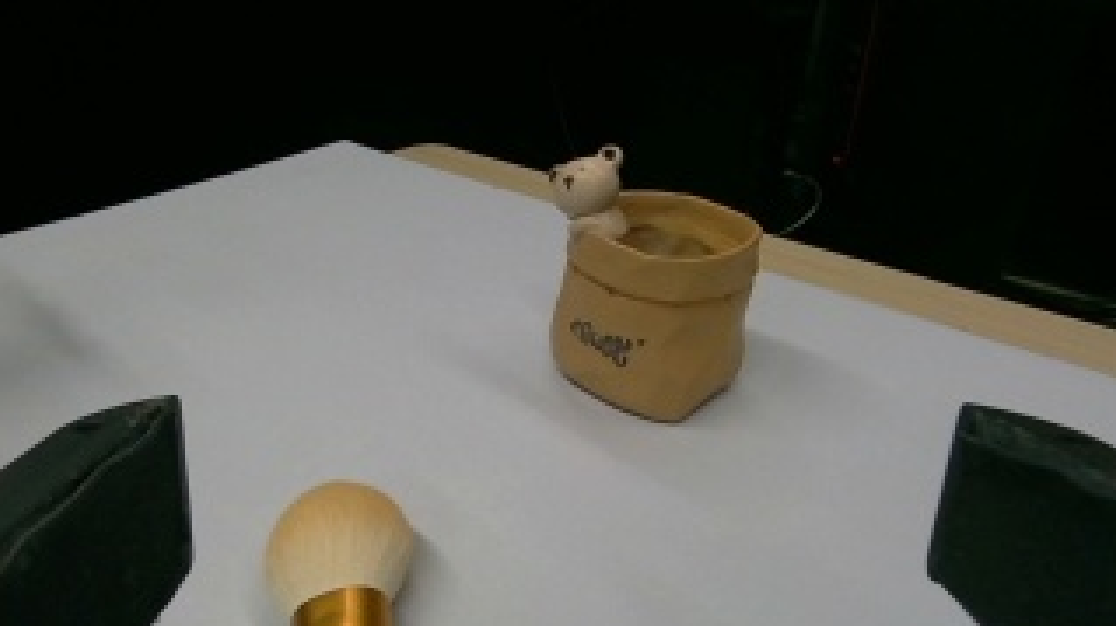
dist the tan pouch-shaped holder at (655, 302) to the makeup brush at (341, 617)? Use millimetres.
164 millimeters
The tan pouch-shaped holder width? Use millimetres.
76 millimeters
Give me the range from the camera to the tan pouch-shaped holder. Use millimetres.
294 millimeters
